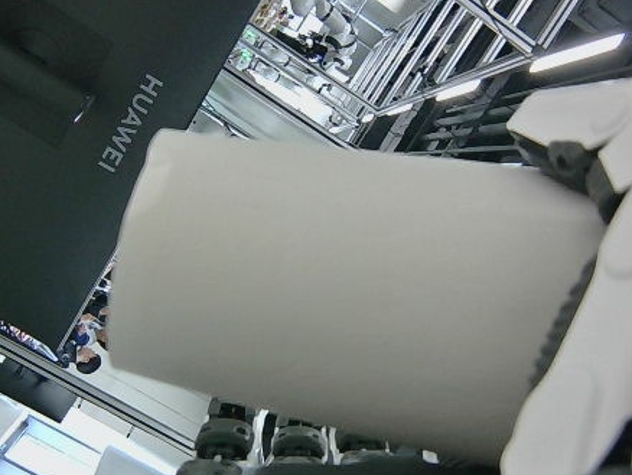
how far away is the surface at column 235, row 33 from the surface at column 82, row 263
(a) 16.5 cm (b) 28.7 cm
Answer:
b
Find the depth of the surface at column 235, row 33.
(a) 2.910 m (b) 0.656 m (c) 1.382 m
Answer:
b
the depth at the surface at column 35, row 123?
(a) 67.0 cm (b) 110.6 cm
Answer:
a
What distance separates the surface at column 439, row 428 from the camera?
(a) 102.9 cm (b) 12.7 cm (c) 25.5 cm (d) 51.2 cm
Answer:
b
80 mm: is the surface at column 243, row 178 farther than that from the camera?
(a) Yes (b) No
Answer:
a
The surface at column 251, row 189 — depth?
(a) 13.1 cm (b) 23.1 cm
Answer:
a
